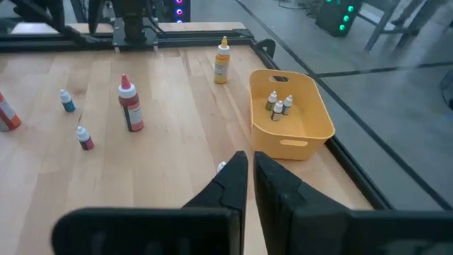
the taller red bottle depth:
0.41 m
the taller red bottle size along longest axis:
0.11 m
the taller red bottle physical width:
0.03 m
